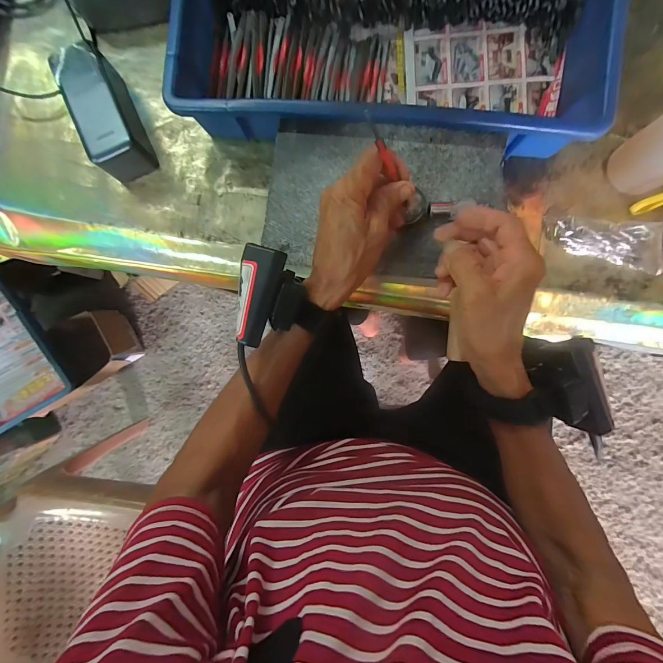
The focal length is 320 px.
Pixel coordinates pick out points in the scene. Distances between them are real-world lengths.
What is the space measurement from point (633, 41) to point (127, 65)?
0.583 meters

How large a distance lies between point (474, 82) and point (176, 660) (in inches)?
21.11

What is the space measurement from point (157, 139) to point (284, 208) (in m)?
0.207

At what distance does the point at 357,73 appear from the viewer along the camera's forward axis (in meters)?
0.361

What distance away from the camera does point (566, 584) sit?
24.7cm

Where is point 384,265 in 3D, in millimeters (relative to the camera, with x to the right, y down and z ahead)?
(54, -67, 325)

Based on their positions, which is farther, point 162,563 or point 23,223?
point 23,223

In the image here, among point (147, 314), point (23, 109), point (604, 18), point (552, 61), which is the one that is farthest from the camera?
point (147, 314)

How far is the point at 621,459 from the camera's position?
870 mm

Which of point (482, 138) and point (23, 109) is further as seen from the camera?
point (23, 109)

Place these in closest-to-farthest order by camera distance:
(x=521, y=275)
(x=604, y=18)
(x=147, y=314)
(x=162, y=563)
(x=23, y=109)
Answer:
1. (x=162, y=563)
2. (x=521, y=275)
3. (x=604, y=18)
4. (x=23, y=109)
5. (x=147, y=314)

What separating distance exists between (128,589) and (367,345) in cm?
77.9

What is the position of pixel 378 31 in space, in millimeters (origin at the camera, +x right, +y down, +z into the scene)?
(54, -345, 367)

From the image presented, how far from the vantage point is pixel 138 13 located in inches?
15.06

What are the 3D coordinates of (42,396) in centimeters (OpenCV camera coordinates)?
(-71.8, 16.2, 79.4)

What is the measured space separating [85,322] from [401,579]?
0.897 m

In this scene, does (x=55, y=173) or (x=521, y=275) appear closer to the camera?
(x=521, y=275)

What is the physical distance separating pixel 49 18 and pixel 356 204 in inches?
19.24

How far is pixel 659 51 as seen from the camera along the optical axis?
0.352 meters

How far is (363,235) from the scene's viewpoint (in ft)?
0.754

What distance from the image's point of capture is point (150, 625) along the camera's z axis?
6.07 inches

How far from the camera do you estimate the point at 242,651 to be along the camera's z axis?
0.524ft

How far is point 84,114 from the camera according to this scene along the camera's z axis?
341 mm
